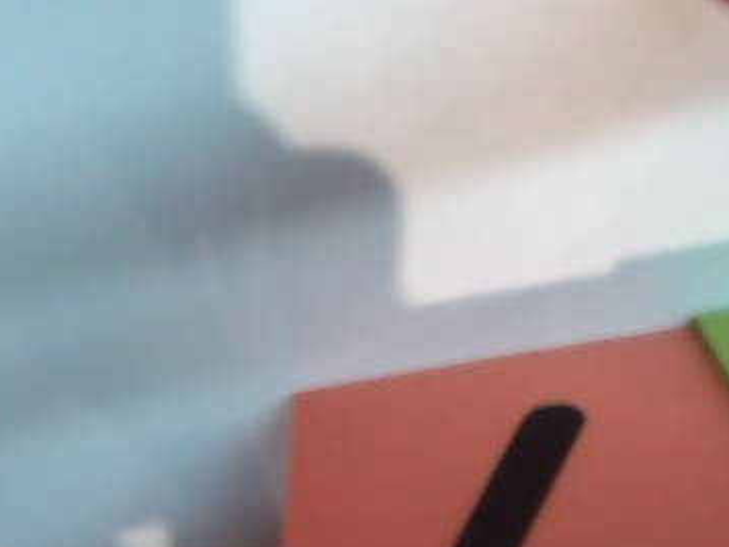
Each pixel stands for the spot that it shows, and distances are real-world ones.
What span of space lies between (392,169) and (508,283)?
0.070 feet

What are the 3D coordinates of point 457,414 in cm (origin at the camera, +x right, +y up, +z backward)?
(1.1, -1.7, -11.0)

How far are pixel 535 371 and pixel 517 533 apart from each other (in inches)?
1.12

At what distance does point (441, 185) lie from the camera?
0.357 feet

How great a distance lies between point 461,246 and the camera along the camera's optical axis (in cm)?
11.3

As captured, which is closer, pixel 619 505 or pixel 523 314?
pixel 619 505

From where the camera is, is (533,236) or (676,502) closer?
(676,502)

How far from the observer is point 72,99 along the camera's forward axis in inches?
4.03

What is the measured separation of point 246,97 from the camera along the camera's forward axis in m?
0.103

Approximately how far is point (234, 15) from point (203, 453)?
0.060 m

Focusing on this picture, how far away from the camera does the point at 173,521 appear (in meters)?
0.133

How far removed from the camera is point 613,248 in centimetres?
11.3

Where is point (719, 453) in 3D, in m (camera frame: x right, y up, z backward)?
(0.036, -0.018, -0.096)

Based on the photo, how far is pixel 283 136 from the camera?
0.345 ft

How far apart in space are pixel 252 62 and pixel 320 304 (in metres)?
0.031

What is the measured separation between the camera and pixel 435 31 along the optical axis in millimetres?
100

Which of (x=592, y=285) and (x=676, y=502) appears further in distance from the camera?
(x=592, y=285)

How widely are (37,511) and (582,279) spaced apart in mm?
82

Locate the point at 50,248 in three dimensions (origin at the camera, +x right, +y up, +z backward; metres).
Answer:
(-0.038, 0.003, -0.111)

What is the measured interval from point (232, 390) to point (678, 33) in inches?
2.69

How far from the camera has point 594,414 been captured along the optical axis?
0.106 meters
